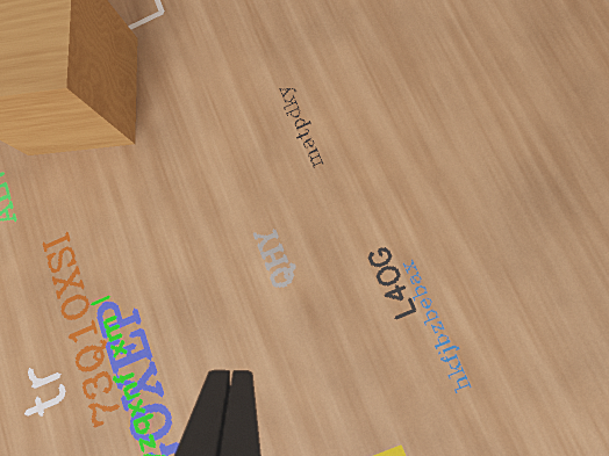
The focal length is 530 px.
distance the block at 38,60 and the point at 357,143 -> 5.2 inches.
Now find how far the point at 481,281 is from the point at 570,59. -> 4.0 inches.
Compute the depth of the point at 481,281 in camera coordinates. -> 8.5 inches.
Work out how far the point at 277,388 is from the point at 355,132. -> 4.5 inches.
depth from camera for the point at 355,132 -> 9.3 inches.
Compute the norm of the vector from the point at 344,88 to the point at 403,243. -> 3.0 inches.
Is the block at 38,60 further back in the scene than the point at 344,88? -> No.
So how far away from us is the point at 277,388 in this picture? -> 8.6 inches.
